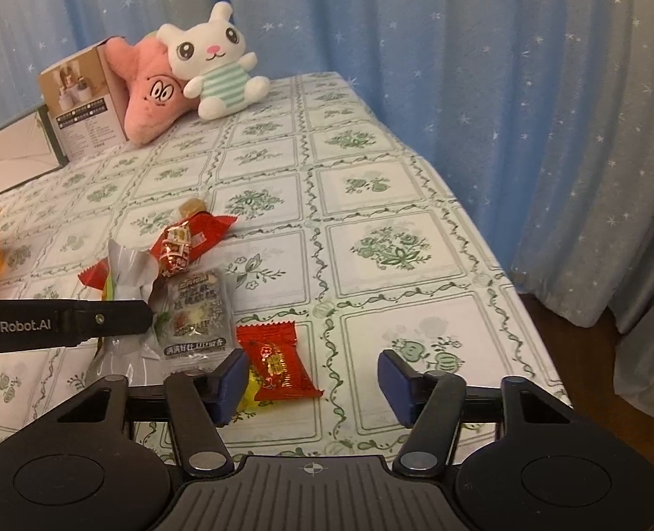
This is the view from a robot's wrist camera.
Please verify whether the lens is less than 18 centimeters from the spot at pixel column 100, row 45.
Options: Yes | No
No

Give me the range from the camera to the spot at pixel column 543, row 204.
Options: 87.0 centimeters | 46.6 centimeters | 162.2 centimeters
87.0 centimeters

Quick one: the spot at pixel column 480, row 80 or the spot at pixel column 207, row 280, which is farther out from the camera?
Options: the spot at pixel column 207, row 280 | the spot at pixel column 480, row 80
the spot at pixel column 480, row 80

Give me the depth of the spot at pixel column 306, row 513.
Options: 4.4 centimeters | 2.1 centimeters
4.4 centimeters

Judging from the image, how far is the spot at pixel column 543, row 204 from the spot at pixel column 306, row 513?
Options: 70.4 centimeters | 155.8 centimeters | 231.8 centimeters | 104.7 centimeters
104.7 centimeters

